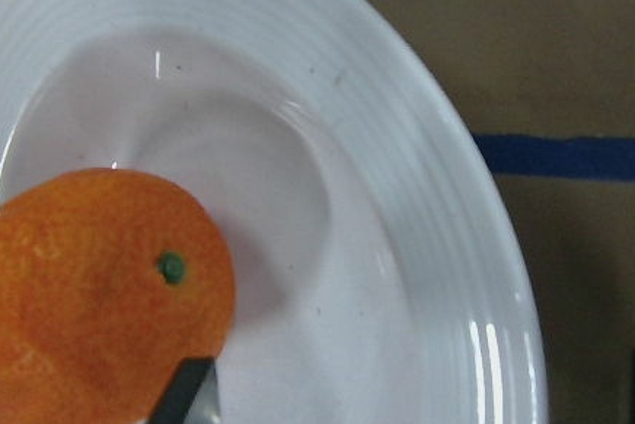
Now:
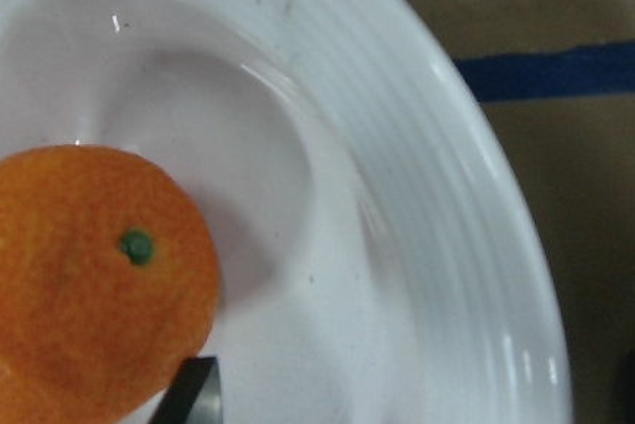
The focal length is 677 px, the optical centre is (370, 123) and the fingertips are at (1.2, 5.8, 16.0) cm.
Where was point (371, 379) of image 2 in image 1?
[365, 407]
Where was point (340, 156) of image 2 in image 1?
[360, 206]
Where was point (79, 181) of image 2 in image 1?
[127, 204]
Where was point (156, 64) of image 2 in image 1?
[198, 103]
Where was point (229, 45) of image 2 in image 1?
[272, 98]
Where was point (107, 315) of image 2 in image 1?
[142, 326]
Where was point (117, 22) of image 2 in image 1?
[170, 64]
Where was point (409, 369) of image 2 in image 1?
[403, 401]
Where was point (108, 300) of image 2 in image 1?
[144, 314]
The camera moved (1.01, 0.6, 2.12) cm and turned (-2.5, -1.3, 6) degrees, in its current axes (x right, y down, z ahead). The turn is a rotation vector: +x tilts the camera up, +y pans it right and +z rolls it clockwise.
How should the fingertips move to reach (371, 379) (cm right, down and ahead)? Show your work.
In image 1: (365, 407)
Lens distortion: small
Corrected for the turn = (365, 407) rotated by (2.5, 1.3, -6) degrees = (408, 371)
Shift in x = 408 - 371 = 37 px
Pixels from centre = 408 - 370 = 38 px
Depth = (focal length · move right - pixels from centre · move ahead) / shift = (677 · 1.01 - 38 · 2.12) / 37 = (683.77 - 80.56) / 37 = 603.21 / 37 = 16.3 cm
Right of the camera = (x - centre x) · depth / focal length = (371 - 370) · 16.3 / 677 = 0.0 cm
Down from the camera = (y - centre y) · depth / focal length = (379 - 123) · 16.3 / 677 = 6.2 cm
From the fingertips = (right, down, depth) - fingertips = (0.0, 6.2, 16.3) - (1.2, 5.8, 16.0) = (-1.2, 0.4, 0.3) cm
If I closed now, would that point be between the fingertips? yes
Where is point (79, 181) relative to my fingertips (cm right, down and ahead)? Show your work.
In image 1: (127, 204)
Lens distortion: small
Corrected for the turn = (127, 204) rotated by (2.5, 1.3, -6) degrees = (153, 198)
Shift in x = 153 - 79 = 74 px
Pixels from centre = 153 - 370 = -217 px
Depth = (focal length · move right - pixels from centre · move ahead) / shift = (677 · 1.01 - (-217) · 2.12) / 74 = (683.77 - (-460.04)) / 74 = 1143.81 / 74 = 15.5 cm
Right of the camera = (x - centre x) · depth / focal length = (79 - 370) · 15.5 / 677 = -6.7 cm
Down from the camera = (y - centre y) · depth / focal length = (181 - 123) · 15.5 / 677 = 1.3 cm
From the fingertips = (right, down, depth) - fingertips = (-6.7, 1.3, 15.5) - (1.2, 5.8, 16.0) = (-7.9, -4.5, -0.5) cm
If I closed now, would that point be between the fingertips? no
